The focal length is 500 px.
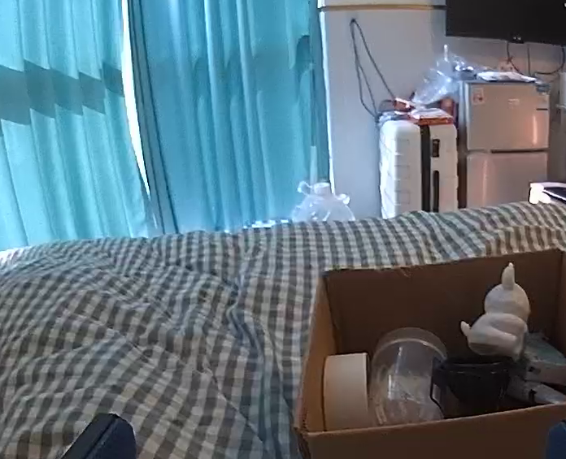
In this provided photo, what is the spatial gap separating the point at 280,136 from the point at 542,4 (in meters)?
1.46

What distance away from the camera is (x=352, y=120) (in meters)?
2.32

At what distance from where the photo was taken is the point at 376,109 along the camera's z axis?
7.507 feet

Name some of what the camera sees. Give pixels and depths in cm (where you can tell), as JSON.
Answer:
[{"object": "checked quilt", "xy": [115, 355], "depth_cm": 41.1}, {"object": "black cup", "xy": [473, 383], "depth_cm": 33.2}, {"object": "cardboard box", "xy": [473, 444], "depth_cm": 23.6}, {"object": "tape roll", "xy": [345, 391], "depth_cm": 32.4}, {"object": "clear jar", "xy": [404, 383]}]

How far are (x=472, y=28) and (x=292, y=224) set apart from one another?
71.59 inches

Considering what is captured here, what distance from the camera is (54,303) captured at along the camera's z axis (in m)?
0.50

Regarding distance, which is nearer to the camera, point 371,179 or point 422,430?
point 422,430

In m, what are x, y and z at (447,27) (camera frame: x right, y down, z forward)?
(0.728, -0.949, 2.087)

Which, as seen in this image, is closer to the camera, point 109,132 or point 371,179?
point 109,132

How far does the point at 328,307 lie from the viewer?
41.9cm

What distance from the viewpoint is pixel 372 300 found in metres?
0.41

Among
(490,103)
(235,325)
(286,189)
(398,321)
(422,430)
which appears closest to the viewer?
(422,430)

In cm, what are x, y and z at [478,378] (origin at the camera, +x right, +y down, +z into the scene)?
(14.1, 10.7, 33.1)

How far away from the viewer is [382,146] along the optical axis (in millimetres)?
2196

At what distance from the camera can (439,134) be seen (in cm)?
189.4

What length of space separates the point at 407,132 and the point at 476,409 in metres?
1.69

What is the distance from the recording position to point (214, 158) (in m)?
2.44

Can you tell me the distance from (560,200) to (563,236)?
1112mm
